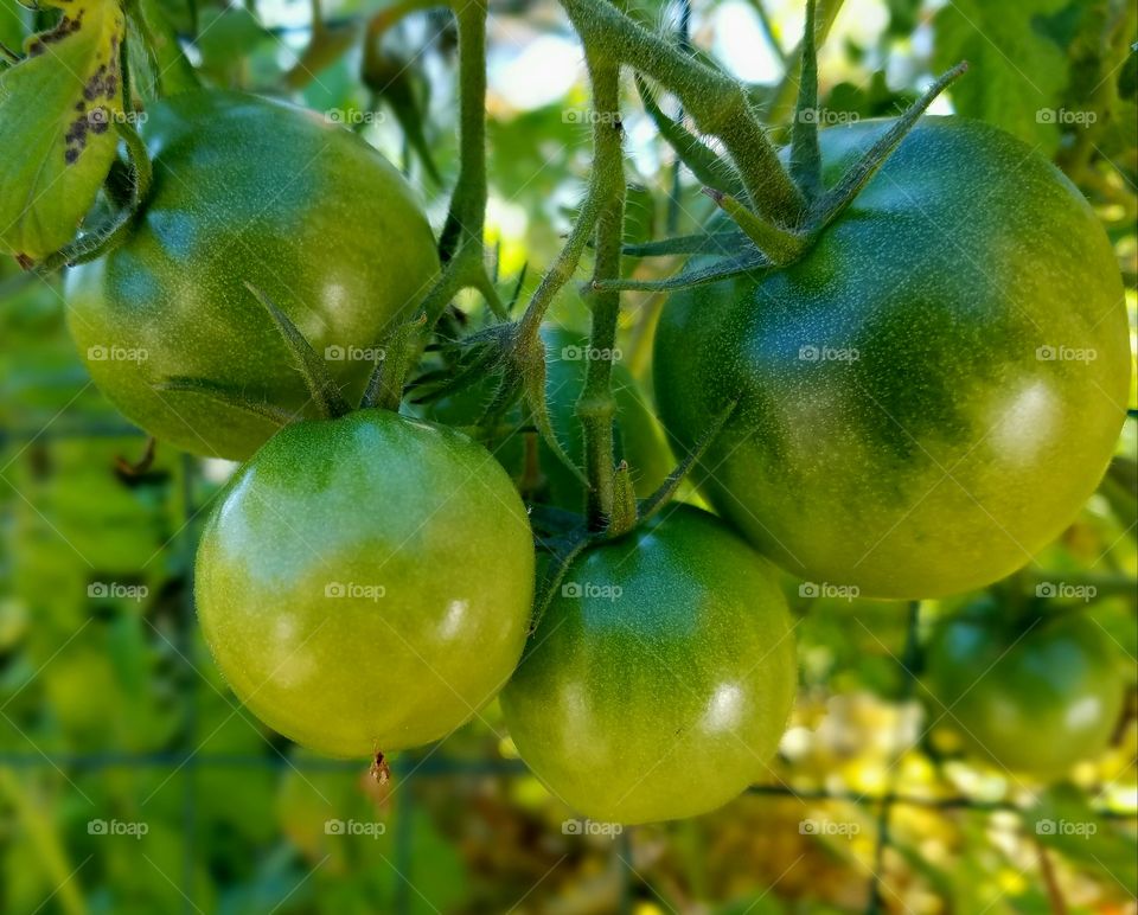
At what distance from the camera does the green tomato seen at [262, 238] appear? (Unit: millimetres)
Somewhere near 261 millimetres.
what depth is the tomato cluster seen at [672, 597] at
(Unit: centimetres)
Roughly 26.1 centimetres from the viewpoint.
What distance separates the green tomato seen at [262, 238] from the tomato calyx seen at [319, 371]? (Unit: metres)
Somewhere around 0.030 metres.
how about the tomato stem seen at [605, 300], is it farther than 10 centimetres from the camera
Yes
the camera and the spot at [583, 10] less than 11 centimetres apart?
No
